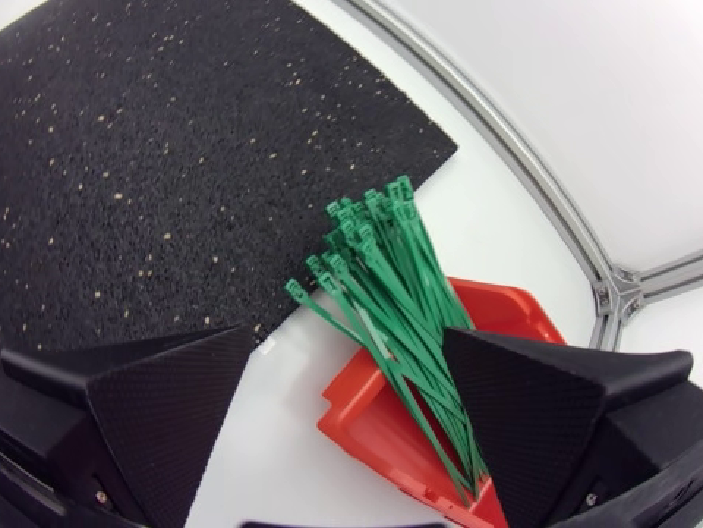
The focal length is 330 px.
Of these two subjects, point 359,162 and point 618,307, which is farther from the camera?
point 618,307

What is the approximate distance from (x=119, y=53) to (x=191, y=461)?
1.290ft

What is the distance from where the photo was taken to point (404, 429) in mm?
266

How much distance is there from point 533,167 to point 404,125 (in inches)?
8.11

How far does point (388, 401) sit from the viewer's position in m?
0.269

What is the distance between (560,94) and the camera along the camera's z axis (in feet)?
1.123

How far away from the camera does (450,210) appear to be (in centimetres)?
35.8

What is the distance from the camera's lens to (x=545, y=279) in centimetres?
39.6

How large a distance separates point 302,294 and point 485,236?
0.256 meters

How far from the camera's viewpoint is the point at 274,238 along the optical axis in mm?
263

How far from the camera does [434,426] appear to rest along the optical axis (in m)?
0.260

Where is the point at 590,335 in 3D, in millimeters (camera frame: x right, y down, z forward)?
(373, 116, 415)

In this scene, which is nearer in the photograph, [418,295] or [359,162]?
[418,295]

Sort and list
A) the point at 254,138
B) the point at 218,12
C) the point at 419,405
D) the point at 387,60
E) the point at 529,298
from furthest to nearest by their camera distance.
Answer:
the point at 387,60 > the point at 218,12 > the point at 254,138 > the point at 419,405 > the point at 529,298

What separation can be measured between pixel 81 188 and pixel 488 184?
45.3 centimetres

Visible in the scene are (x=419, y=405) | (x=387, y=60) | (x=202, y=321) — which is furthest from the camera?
(x=387, y=60)

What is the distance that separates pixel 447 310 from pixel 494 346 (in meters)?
0.153

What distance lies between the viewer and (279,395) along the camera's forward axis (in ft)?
0.790

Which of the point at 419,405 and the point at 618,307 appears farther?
the point at 618,307

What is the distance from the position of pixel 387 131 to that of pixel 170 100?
228mm

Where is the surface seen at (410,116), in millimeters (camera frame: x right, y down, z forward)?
(70, -172, 360)

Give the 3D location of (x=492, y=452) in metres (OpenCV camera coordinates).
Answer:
(0.038, 0.051, 0.073)

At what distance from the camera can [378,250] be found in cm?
20.8
